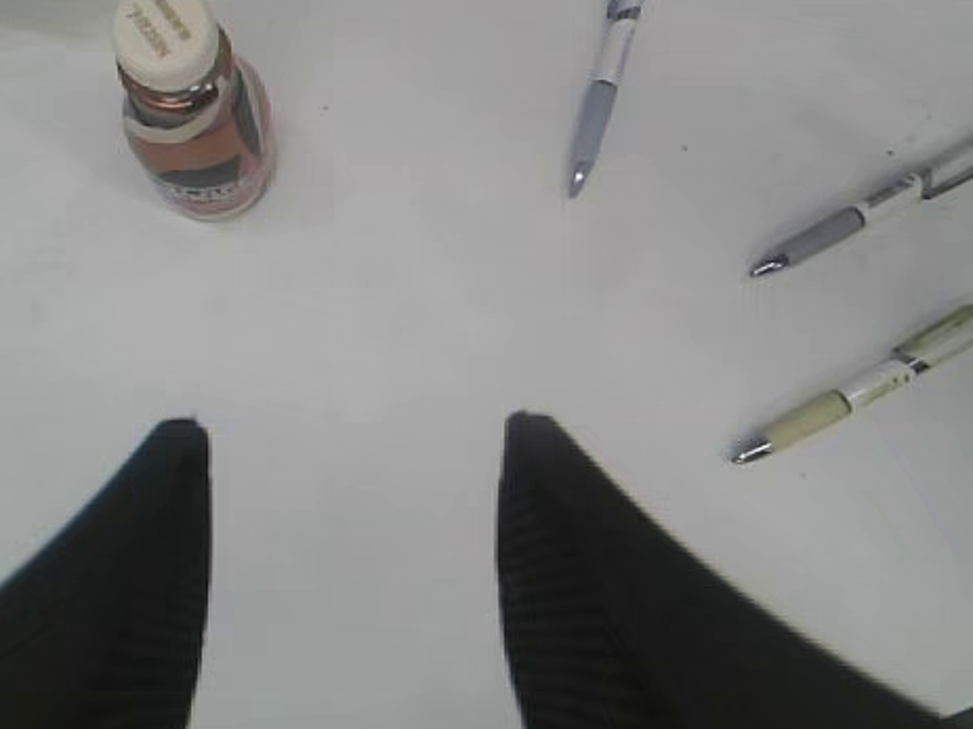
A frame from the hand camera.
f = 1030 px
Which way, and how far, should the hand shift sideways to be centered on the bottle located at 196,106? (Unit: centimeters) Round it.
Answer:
The side offset from the fingertips to the bottle located at 196,106 works out to 5 centimeters to the left.
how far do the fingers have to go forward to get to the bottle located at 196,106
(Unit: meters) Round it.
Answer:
Counting only the direction the gripper points, the bottle located at 196,106 is ahead of the jaw tips by 0.23 meters.
